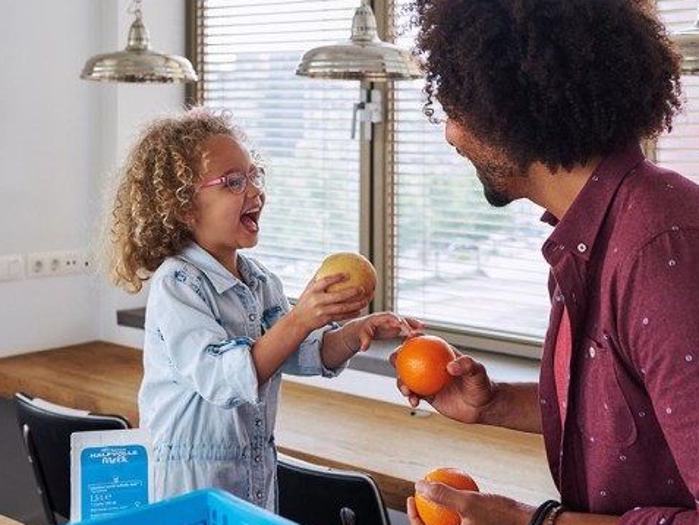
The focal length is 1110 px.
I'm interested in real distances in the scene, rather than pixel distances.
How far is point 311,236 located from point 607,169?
8.55ft

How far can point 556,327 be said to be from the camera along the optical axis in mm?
1343

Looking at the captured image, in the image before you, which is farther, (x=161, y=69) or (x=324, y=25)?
(x=324, y=25)

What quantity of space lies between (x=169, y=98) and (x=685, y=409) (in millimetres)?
3279

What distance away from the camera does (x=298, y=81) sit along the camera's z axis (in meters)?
3.82

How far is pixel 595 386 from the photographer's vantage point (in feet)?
4.10

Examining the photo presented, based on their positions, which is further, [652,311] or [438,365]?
[438,365]

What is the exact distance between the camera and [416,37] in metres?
1.38

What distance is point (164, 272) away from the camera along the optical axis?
2073 mm

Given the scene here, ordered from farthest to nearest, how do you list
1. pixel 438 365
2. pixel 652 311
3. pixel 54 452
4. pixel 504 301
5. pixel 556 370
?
pixel 504 301, pixel 54 452, pixel 438 365, pixel 556 370, pixel 652 311

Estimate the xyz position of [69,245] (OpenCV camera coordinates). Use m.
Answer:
(-1.00, -0.06, 3.98)

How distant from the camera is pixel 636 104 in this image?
1.26 metres

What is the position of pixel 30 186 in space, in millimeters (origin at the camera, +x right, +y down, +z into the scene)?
(-1096, -259, 3821)

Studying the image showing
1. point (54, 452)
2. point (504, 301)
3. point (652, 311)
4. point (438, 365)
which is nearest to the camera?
point (652, 311)

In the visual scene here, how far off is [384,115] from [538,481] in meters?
1.51

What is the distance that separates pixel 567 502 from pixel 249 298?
0.96 meters

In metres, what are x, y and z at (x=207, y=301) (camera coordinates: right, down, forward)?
(-0.26, 0.07, 2.06)

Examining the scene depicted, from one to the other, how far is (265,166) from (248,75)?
145 cm

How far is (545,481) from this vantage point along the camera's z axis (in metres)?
2.47

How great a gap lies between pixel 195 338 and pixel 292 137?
198cm

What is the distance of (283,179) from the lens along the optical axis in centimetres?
391

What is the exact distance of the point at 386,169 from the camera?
3582 millimetres

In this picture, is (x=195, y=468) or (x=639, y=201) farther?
(x=195, y=468)
